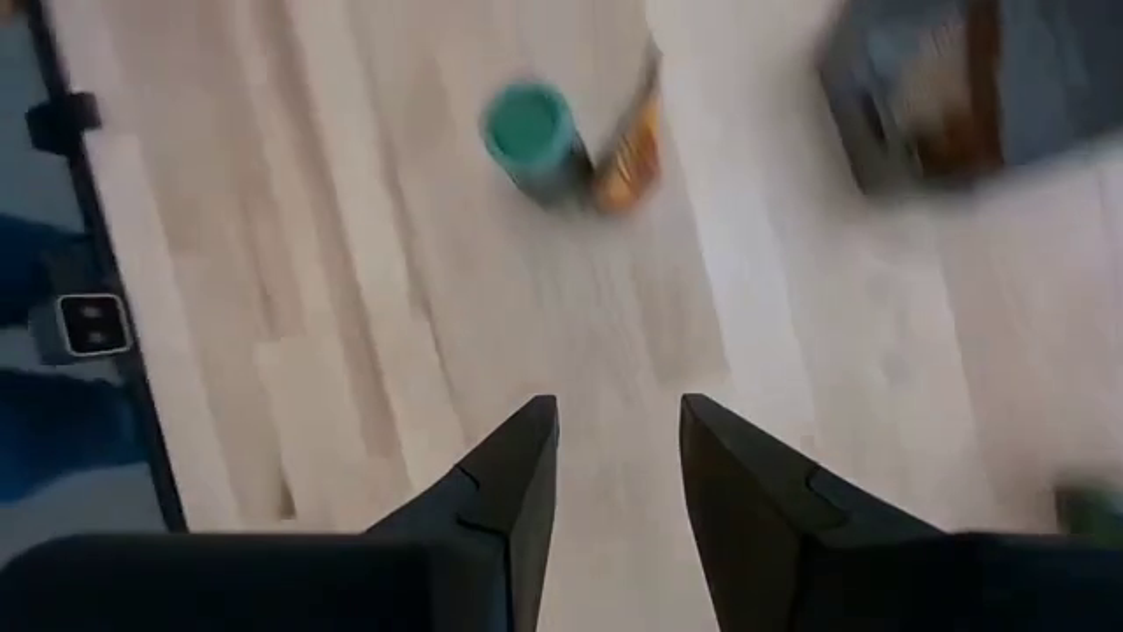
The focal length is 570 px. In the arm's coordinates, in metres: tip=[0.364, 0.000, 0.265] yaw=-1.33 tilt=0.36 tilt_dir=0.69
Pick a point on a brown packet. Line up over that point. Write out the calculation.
Brown packet: pixel (629, 169)
Where the gripper would land: (646, 328)
Gap right in the picture ~ -0.008 m
Gap up in the picture ~ 0.088 m
Picture right, in the arm's axes = (cos(yaw), sin(yaw)) = (cos(-1.33), sin(-1.33)) = (0.238, -0.971)
Picture up, in the arm's axes = (-sin(yaw), cos(yaw)) = (0.971, 0.238)
Move = gap right * picture right + gap up * picture up = -0.008 * (0.238, -0.971) + 0.088 * (0.971, 0.238) = (0.084, 0.029) m
Goal = tip + move = (0.364, 0.000) + (0.084, 0.029) = (0.448, 0.029) m
Length of the move = sqrt(0.084**2 + 0.029**2) = 0.089 m
Lined up before the move (within 0.02 m)? 0.089 >= 0.02, so no
